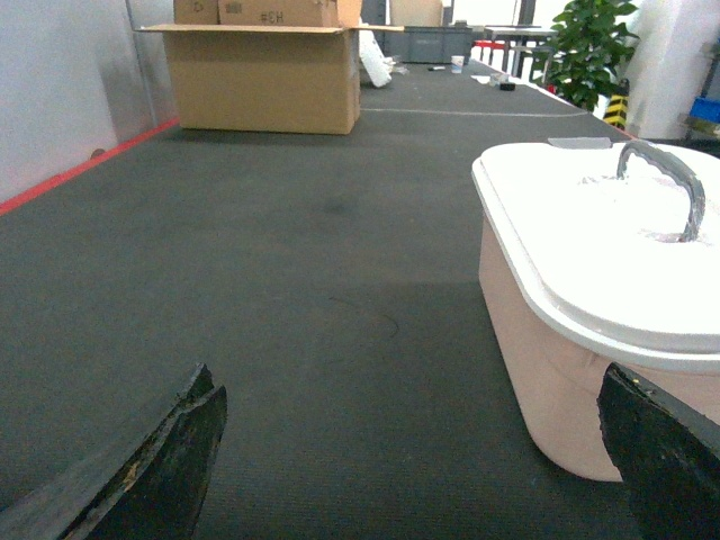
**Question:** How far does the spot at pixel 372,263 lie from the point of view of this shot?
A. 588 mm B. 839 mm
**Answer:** A.

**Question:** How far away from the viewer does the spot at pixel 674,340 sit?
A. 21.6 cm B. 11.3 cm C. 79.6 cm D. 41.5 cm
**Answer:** A.

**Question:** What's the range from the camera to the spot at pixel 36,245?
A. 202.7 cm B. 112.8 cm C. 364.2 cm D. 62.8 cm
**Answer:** D.

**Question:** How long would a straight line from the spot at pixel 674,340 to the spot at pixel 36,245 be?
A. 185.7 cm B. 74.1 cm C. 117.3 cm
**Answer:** B.

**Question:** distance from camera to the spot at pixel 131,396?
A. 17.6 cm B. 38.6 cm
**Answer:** B.

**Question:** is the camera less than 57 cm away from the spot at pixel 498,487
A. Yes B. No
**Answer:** A.

